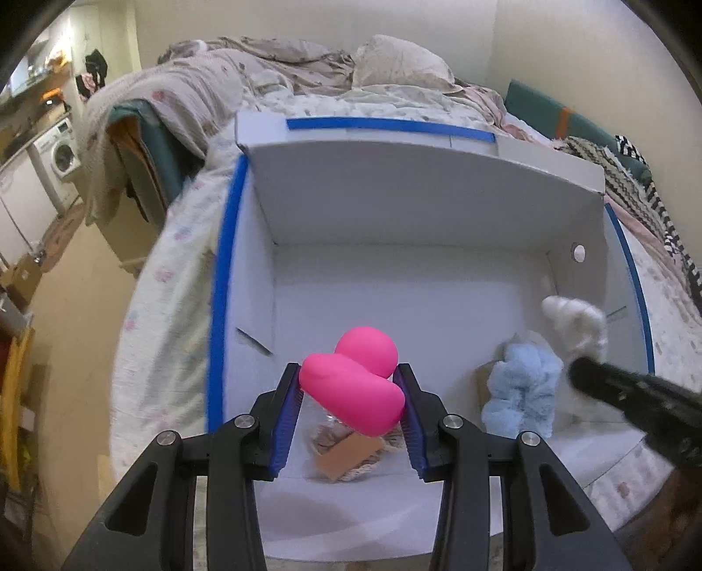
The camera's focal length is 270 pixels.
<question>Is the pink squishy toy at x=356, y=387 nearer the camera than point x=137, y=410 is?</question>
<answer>Yep.</answer>
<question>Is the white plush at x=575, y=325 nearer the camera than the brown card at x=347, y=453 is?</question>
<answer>Yep.</answer>
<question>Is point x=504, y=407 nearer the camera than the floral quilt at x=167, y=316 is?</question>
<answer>Yep.</answer>
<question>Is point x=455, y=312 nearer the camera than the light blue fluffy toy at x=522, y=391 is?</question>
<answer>Nope.</answer>
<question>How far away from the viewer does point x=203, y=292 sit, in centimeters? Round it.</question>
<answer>Around 27 cm.</answer>
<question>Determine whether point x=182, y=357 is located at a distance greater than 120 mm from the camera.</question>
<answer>Yep.</answer>
